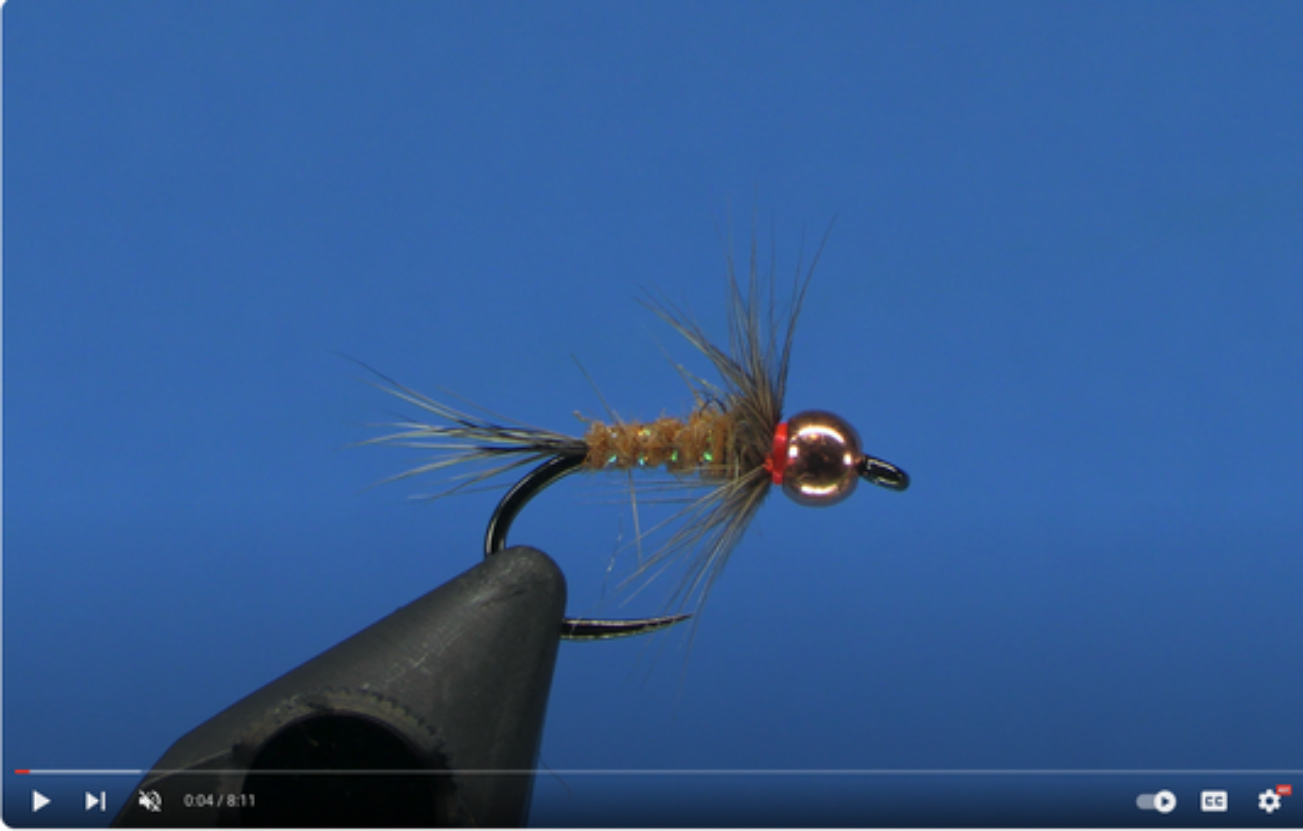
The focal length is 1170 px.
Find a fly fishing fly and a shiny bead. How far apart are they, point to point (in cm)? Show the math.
Fly fishing fly: at (673, 448), depth ≈ 3.7 cm
Shiny bead: at (820, 458), depth ≈ 3.6 cm
Offset across the image ≈ 0.4 cm
Depth offset = 3.7 − 3.6 = 0.1 cm
Total distance = √(offset across the image² + depth offset²) = √(0.4² + 0.1²) = 0.4 cm
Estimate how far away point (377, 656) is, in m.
0.026
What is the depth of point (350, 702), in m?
0.024
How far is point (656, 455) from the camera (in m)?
0.036
